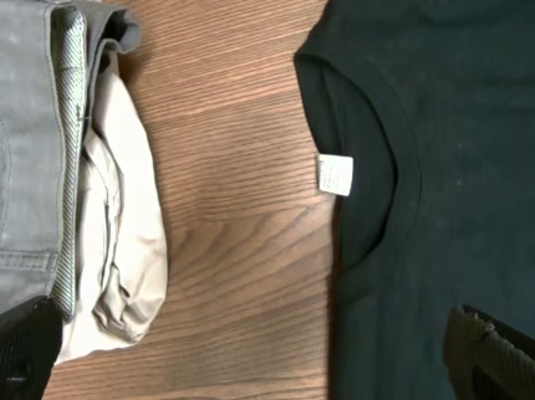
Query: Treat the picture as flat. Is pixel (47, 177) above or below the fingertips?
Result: Above
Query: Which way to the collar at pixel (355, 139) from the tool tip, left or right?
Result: Right
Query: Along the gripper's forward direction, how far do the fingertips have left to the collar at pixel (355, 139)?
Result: About 0.213 metres
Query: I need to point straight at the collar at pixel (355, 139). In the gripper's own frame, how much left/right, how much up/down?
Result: 0.075 metres right / 0.035 metres down
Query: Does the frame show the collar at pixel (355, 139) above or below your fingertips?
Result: Above
